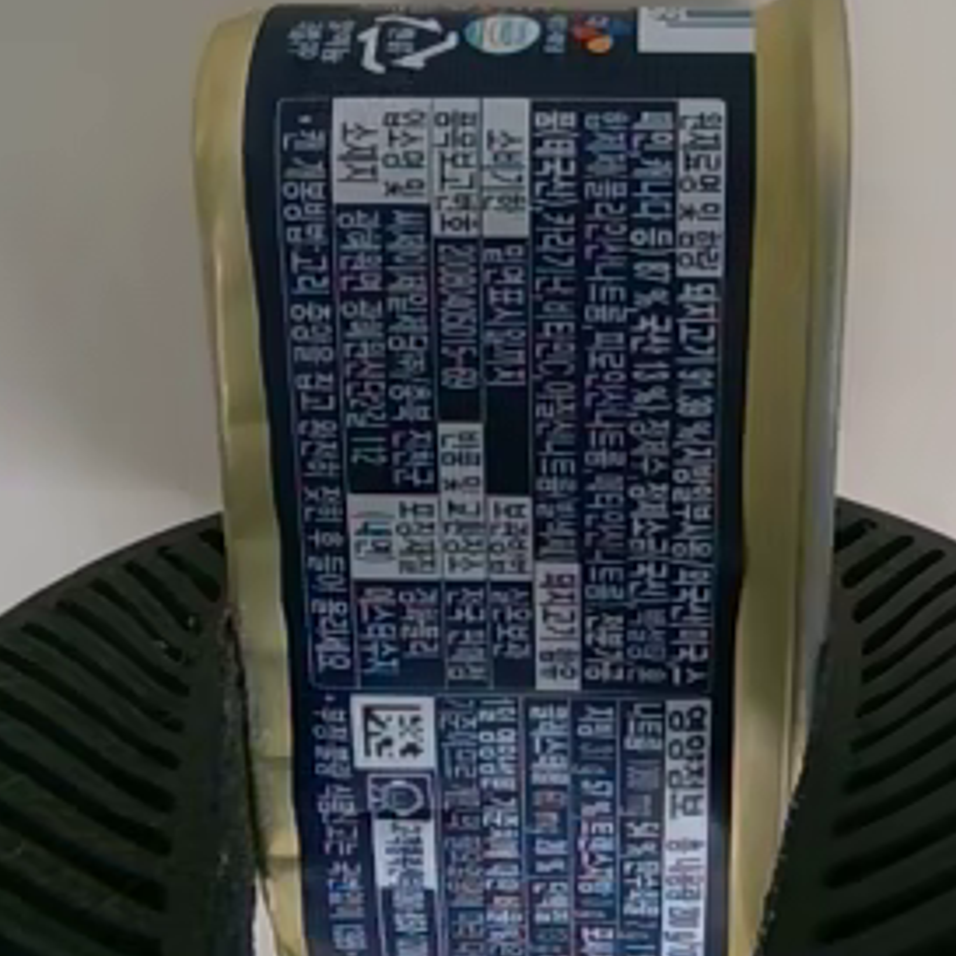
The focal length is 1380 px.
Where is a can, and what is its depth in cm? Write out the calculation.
Pixel: (516, 442)
Edges: (221, 517), (833, 486)
Apparent size = √((833 − 221)² + (517 − 486)²) = 613 px
Physical size ≈ 4.7 cm
Distance = focal length × physical size / apparent size = 1380 × 4.7 / 613 = 10.6 cm
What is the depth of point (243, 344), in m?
0.103
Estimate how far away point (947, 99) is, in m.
0.165
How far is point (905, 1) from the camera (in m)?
0.162
